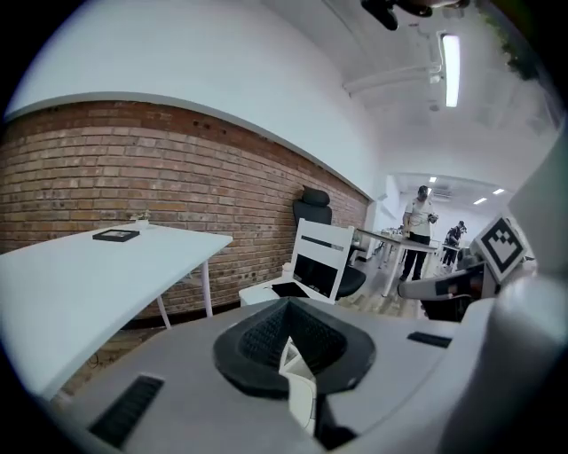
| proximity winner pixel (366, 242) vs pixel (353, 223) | Pixel (353, 223). |
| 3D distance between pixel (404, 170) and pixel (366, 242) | 6 feet. |
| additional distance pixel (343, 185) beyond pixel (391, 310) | 2 feet. |
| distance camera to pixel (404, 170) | 7 feet. |
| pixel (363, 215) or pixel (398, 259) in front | Pixel (398, 259). |
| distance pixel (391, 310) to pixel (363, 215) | 6 feet. |
